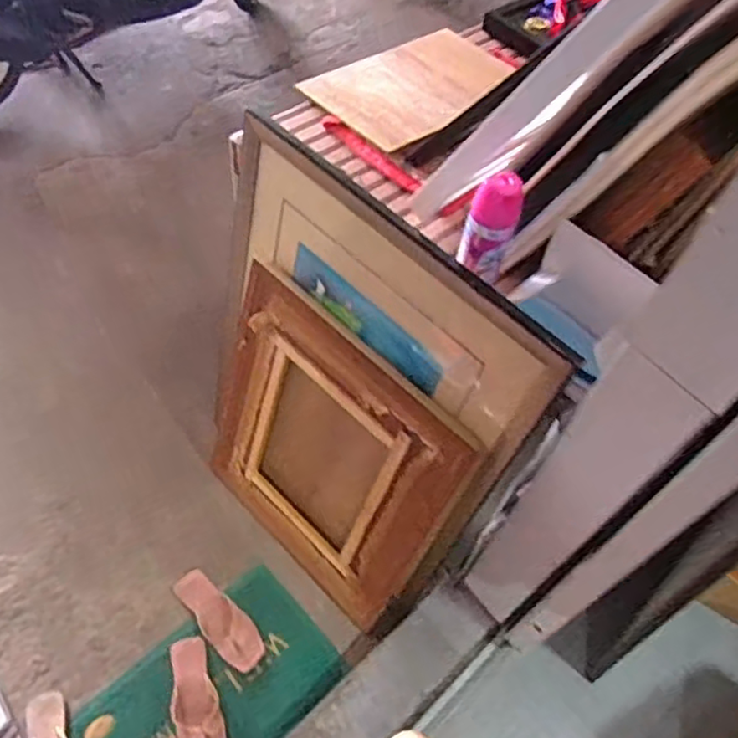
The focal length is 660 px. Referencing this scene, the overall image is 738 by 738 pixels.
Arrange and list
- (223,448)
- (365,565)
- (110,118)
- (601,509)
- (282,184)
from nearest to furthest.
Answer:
(601,509) → (282,184) → (365,565) → (223,448) → (110,118)

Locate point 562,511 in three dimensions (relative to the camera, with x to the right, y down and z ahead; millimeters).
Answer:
(315, 232, 1067)

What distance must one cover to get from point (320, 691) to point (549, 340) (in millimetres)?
948

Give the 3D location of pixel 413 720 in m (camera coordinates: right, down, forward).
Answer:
(0.091, 0.712, 1.326)

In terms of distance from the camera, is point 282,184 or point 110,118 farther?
point 110,118

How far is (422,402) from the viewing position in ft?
3.53

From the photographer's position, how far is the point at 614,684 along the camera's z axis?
142.5 cm

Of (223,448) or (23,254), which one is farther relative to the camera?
(23,254)

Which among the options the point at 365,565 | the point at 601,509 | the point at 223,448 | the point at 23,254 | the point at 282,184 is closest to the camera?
the point at 601,509

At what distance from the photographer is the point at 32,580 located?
1427 mm

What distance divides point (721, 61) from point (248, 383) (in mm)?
992

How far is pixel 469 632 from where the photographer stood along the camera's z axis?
4.648ft

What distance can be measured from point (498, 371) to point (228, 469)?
0.82m

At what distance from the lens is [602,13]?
2.396 feet

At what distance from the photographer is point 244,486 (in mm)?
1512

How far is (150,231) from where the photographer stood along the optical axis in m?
2.14

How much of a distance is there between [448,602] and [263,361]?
0.66 m

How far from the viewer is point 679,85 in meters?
0.71

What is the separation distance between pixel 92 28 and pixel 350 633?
88.05 inches

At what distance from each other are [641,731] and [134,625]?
3.634 feet

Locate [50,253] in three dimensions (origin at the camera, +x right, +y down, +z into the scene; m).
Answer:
(-0.970, -0.350, 1.996)

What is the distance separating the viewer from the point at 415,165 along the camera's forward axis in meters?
1.15

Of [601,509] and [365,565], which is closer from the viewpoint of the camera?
[601,509]
